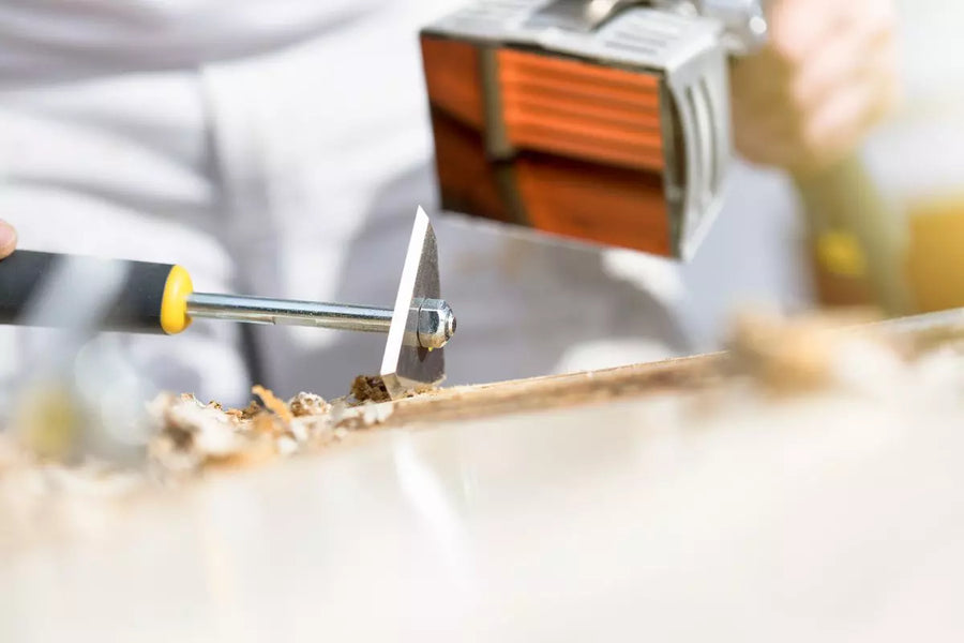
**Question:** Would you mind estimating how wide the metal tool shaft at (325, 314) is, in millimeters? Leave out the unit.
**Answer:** 9

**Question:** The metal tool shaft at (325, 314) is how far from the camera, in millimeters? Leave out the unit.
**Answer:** 510

